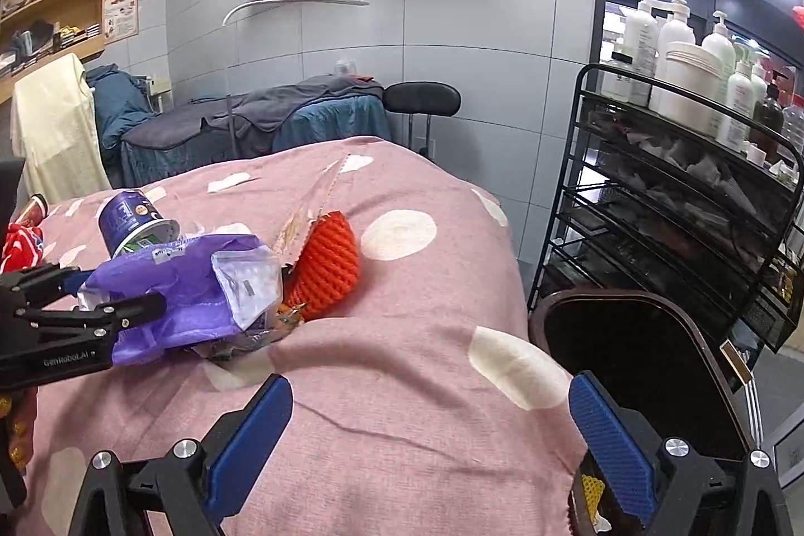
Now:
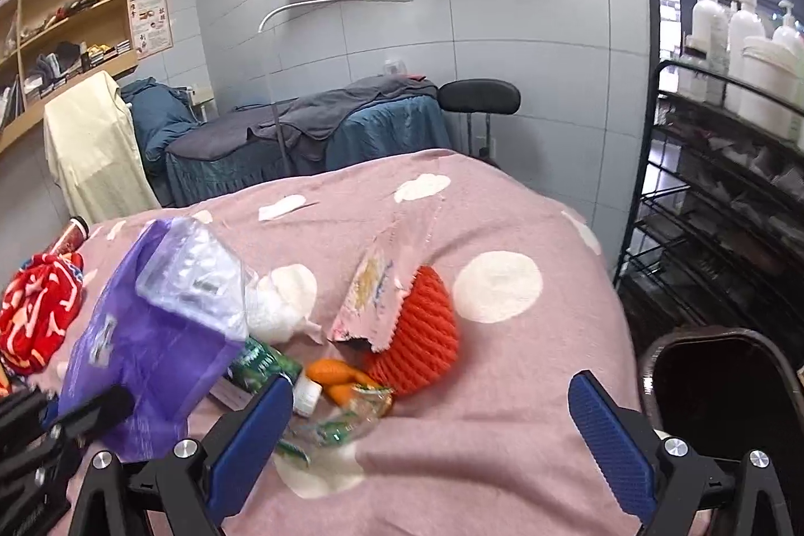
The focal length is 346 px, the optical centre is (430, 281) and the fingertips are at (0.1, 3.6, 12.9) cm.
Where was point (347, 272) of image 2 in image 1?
[277, 227]
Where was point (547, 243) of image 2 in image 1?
[447, 206]
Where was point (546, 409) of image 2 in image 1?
[424, 315]
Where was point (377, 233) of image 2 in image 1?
[304, 195]
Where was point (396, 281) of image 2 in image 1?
[309, 216]
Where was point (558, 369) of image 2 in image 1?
[439, 290]
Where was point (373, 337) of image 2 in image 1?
[289, 257]
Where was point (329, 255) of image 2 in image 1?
[264, 216]
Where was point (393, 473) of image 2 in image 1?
[296, 365]
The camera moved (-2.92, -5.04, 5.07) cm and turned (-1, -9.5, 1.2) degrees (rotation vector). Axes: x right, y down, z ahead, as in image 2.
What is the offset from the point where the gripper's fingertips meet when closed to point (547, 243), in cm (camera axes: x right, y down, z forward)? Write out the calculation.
Match in image 1: (447, 206)
Lens distortion: small
Without the rotation = (447, 206) rotated by (1, 9.5, -1.2) degrees = (504, 197)
Parallax in y = 197 − 243 = -46 px
Pixels from centre = 197 − 281 = -84 px
Depth = (focal length × move down − pixels from centre × move ahead) ÷ parallax = (346 × (-5.04) − (-84) × 5.07) ÷ (-46) = (-1743.84 − (-425.88)) ÷ (-46) = -1317.96 ÷ (-46) = 28.7 cm
Right of the camera ≈ 10.2 cm
Down from the camera ≈ -3.3 cm
Offset = (right, down, depth) − fingertips = (10.2, -3.3, 28.7) − (0.1, 3.6, 12.9) = (10.1, -6.9, 15.8) cm
Between the fingers? no
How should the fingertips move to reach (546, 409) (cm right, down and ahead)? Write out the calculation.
Match in image 1: (424, 315)
Lens distortion: too large to triangulate
Depth by eye ≈ 16.8 cm
Right of the camera ≈ 6.2 cm
Down from the camera ≈ 6.8 cm
Offset = (right, down, depth) − fingertips = (6.2, 6.8, 16.8) − (0.1, 3.6, 12.9) = (6.1, 3.2, 3.9) cm
Between the fingers? no
